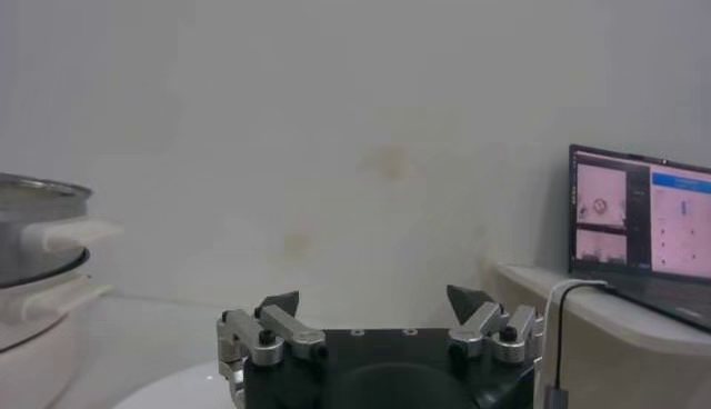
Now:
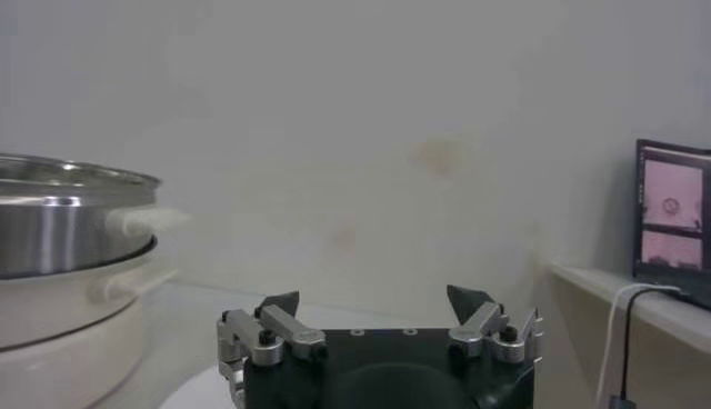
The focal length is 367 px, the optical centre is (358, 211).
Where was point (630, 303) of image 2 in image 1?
[562, 298]
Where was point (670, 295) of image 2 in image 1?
[599, 288]
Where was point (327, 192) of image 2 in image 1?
[277, 199]
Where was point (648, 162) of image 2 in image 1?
[579, 166]
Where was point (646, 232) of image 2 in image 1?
[579, 231]
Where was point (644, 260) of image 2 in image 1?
[578, 257]
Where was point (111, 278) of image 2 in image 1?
[30, 297]
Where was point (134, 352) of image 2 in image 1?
[63, 374]
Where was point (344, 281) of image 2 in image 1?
[297, 288]
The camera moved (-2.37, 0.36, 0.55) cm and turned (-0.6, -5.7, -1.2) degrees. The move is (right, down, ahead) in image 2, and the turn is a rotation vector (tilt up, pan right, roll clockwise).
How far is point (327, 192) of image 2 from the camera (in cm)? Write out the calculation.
In image 1: (277, 199)
Lens distortion: small
With the camera's turn undone = (277, 199) rotated by (0.6, 5.7, 1.2) degrees = (315, 194)
Shift in x = 315 - 327 = -12 px
Pixels from centre = 315 - 358 = -43 px
Depth = (focal length * move right - pixels from centre * move ahead) / shift = (367 * (-2.37) - (-43) * 0.55) / (-12) = (-869.79 - (-23.65)) / (-12) = -846.14 / (-12) = 70.5 cm
